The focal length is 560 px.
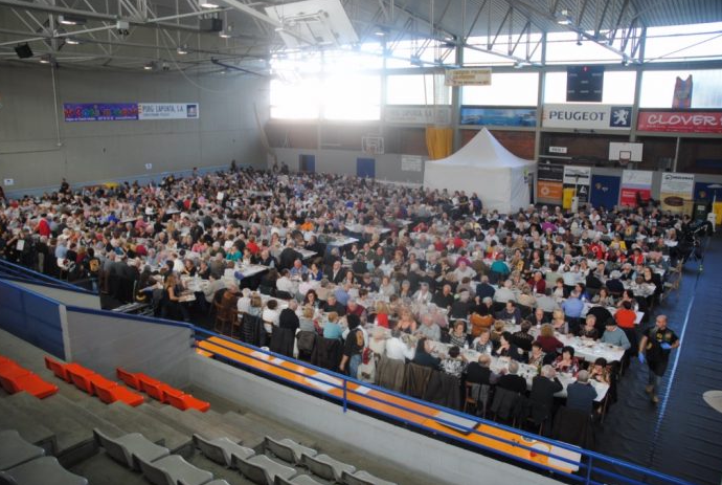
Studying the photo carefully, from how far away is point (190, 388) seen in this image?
876 cm

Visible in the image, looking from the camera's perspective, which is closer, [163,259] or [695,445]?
[695,445]

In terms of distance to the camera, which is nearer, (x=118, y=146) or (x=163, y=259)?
(x=163, y=259)

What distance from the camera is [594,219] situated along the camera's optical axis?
16.6m

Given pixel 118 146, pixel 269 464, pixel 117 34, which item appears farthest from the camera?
pixel 118 146

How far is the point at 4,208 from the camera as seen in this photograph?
18965 mm

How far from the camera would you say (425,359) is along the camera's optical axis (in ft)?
26.1

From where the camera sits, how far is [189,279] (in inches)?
468

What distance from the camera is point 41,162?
933 inches

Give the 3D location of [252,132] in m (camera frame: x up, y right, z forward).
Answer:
(6.73, -6.63, 34.13)

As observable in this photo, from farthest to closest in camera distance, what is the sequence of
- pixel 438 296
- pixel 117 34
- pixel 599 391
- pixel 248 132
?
1. pixel 248 132
2. pixel 117 34
3. pixel 438 296
4. pixel 599 391

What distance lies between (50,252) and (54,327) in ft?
23.1

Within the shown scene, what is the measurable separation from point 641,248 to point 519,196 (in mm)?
9487

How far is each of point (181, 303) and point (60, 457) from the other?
6.13m

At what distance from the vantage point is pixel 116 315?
802 cm

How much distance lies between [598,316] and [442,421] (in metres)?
4.77

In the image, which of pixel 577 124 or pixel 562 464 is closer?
pixel 562 464

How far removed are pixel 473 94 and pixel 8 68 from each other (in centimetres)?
2020

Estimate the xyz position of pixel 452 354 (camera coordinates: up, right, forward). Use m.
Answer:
(-1.58, 1.30, 7.90)

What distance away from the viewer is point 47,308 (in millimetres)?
7750

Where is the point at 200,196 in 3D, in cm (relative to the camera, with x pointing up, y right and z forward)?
(182, -634, 2200)

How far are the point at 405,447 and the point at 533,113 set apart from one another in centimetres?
2200

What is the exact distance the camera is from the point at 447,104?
27.5 m
